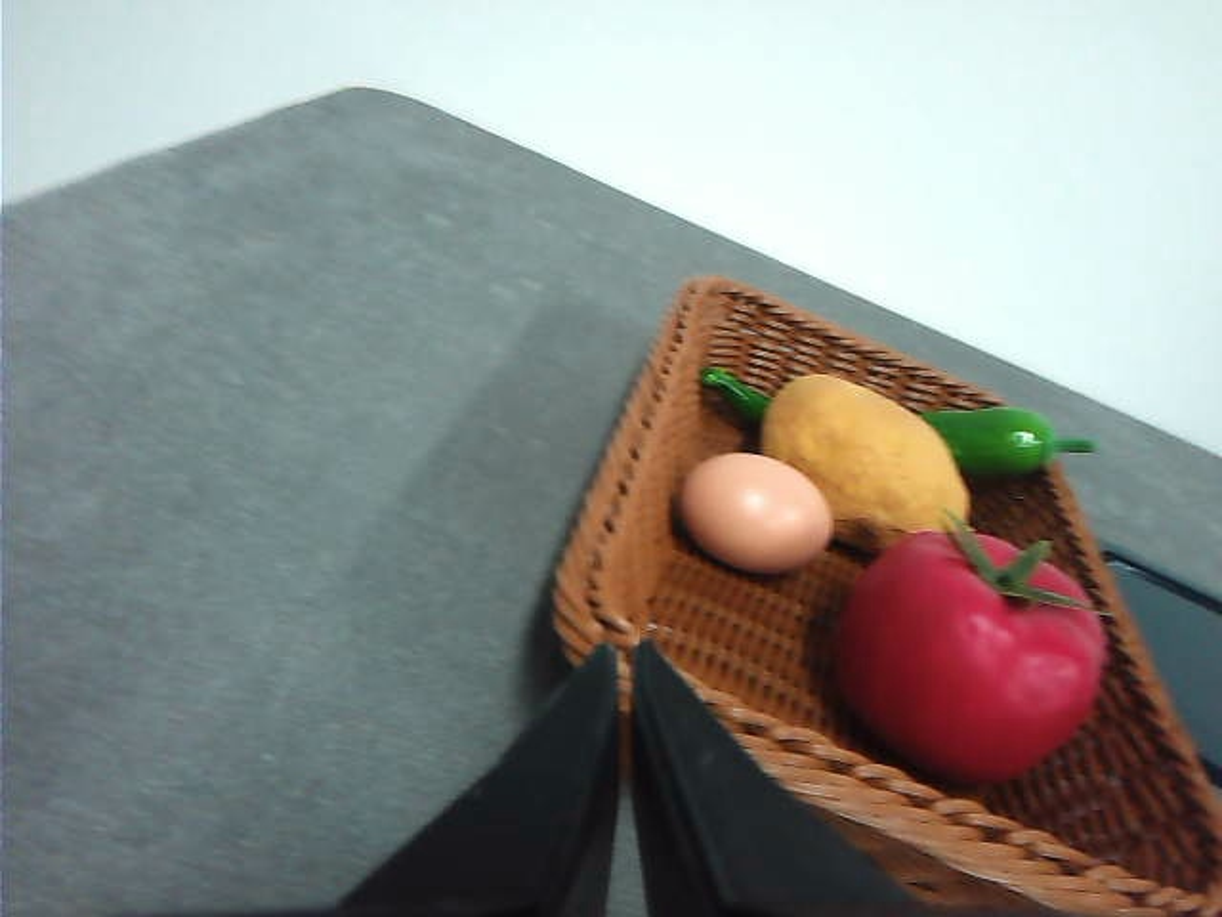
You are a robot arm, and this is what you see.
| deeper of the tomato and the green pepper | the green pepper |
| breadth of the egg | 6 cm |
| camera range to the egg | 31 cm |
